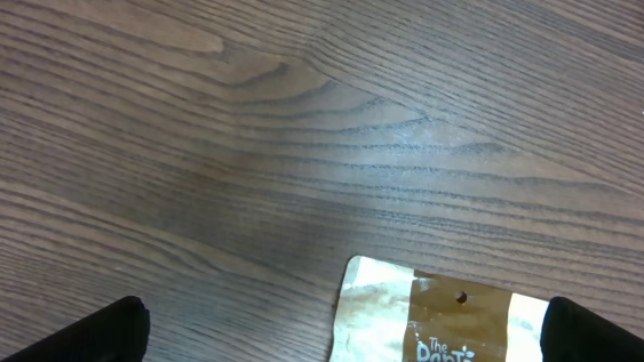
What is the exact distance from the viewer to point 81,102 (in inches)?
9.15

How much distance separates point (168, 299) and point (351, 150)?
0.151 metres

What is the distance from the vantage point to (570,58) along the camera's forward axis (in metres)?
0.240

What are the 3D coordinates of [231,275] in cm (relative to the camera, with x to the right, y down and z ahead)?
(-5.8, 6.1, 24.0)

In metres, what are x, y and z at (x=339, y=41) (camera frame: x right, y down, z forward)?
(0.011, -0.088, 0.235)

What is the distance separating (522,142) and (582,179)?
2.03 inches

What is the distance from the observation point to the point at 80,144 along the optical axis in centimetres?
23.4

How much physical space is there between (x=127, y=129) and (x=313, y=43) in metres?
0.127

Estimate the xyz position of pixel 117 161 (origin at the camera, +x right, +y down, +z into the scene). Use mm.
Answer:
(-126, -12, 235)

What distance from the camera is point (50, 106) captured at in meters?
0.232

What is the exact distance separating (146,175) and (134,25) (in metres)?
0.091

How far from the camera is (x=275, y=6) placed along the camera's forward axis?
23.3 centimetres

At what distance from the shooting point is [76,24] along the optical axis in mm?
230

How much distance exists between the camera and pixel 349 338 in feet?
0.793

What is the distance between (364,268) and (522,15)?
19.6 centimetres

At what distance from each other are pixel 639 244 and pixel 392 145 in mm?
192

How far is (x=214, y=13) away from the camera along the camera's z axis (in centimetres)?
23.2

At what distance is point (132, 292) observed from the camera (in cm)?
23.9
